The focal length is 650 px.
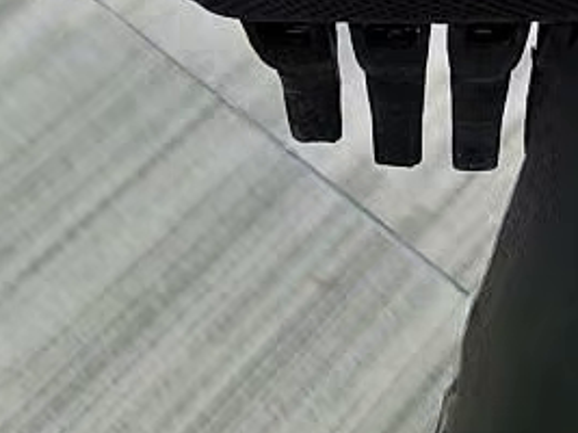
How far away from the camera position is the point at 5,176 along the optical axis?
2.381 feet

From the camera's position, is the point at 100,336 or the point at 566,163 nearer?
the point at 566,163

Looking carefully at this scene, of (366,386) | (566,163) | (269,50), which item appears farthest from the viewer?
(366,386)

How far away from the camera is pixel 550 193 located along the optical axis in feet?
0.20

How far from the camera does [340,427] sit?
1.924 ft

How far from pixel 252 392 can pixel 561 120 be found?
57.8cm

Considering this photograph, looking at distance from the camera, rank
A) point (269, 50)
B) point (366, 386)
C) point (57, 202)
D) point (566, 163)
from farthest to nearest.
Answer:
point (57, 202)
point (366, 386)
point (269, 50)
point (566, 163)

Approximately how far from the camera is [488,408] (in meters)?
0.08

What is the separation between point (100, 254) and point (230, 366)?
167 mm

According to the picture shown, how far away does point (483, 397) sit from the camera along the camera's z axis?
79 millimetres

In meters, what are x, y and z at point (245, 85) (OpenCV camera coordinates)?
(-0.044, -0.138, 0.709)

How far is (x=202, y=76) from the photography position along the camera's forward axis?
722 mm

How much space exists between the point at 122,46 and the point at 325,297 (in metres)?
0.36

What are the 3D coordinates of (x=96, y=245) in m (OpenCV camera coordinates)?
(-0.172, 0.024, 0.685)

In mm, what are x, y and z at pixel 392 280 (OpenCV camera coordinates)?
(96, 60, 614)

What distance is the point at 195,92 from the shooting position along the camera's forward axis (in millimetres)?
717

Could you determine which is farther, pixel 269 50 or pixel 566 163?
pixel 269 50

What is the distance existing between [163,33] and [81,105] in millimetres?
111

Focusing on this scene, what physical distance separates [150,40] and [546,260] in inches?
28.83

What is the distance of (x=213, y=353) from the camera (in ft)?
2.07

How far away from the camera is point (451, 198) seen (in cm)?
62.5

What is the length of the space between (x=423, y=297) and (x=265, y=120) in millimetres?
245
